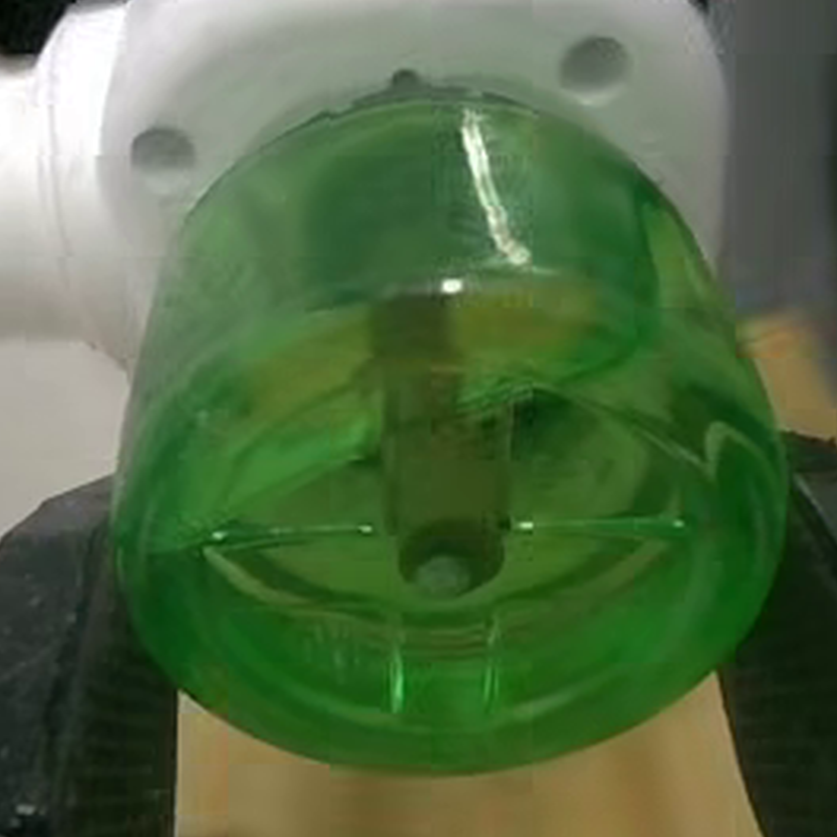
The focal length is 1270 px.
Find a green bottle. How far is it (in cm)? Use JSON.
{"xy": [451, 505], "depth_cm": 7.5}
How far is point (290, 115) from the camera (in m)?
0.098
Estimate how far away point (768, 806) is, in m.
0.083
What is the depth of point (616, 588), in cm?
7.7
